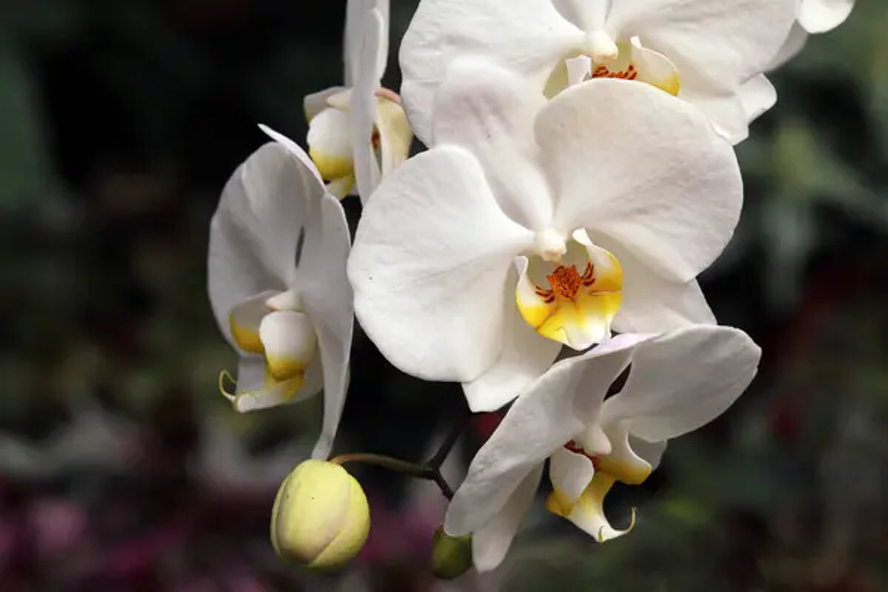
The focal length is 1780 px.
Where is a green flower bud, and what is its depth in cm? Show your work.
Pixel: (320, 517)
Edge pixels: (314, 567), (326, 462)
Apparent span = sqrt((326 - 314)**2 + (567 - 462)**2) = 106 px
Real span ~ 2.4 cm
Distance = focal length * real span / apparent span = 1780 * 2.4 / 106 = 40.3 cm
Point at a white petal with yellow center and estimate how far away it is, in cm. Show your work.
Pixel: (572, 295)
Edge pixels: (520, 310), (622, 281)
Apparent span = sqrt((622 - 520)**2 + (310 - 281)**2) = 106 px
Real span ~ 2.4 cm
Distance = focal length * real span / apparent span = 1780 * 2.4 / 106 = 40.3 cm
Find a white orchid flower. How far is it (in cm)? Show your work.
Pixel: (540, 228)
Edge pixels: (357, 314), (727, 142)
Apparent span = sqrt((727 - 357)**2 + (314 - 142)**2) = 408 px
Real span ~ 9.2 cm
Distance = focal length * real span / apparent span = 1780 * 9.2 / 408 = 40.1 cm
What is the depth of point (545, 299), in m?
0.404
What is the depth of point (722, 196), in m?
0.391
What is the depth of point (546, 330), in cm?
39.9
